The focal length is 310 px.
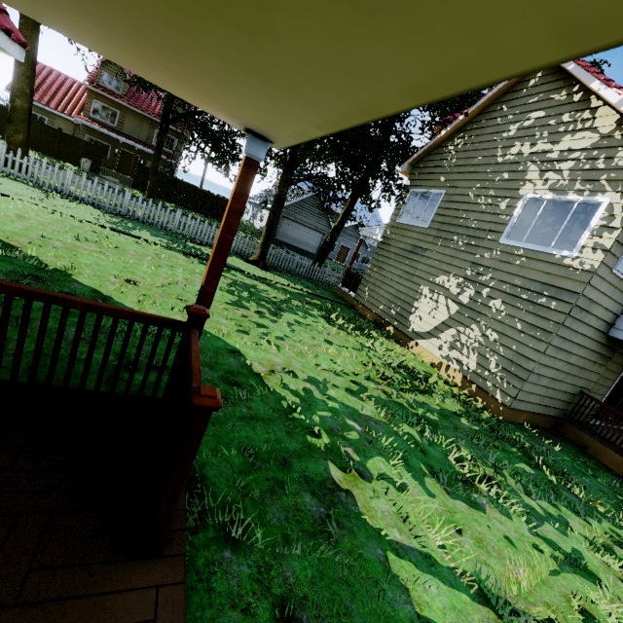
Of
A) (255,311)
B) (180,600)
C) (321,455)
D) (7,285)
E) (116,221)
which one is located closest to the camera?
(180,600)

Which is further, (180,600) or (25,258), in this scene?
(25,258)

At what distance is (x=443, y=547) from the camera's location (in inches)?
123

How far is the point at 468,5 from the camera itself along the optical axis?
25.7 inches

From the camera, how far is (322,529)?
278cm

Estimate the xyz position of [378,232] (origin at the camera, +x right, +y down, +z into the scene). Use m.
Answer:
(3.01, -3.58, 14.07)

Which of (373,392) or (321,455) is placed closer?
(321,455)

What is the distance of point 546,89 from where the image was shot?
28.6ft

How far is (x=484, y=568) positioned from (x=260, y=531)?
235 cm

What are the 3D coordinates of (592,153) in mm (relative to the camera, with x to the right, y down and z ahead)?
(6596, -3715, 7316)

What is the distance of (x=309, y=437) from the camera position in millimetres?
3930

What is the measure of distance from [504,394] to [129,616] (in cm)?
838

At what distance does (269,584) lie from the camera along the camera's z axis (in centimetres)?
219

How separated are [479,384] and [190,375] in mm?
8359

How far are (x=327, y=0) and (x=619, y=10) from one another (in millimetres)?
625

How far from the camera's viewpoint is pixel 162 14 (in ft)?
4.07

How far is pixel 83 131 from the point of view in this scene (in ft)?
90.5

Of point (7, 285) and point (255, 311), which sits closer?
point (7, 285)

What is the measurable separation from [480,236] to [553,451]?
5919 mm

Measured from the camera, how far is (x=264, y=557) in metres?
2.35

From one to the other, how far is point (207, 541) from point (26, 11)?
3.70 metres

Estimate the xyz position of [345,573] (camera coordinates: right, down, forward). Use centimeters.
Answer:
(26, 206, 244)

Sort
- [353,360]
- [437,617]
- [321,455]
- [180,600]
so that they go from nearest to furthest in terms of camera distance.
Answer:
1. [180,600]
2. [437,617]
3. [321,455]
4. [353,360]
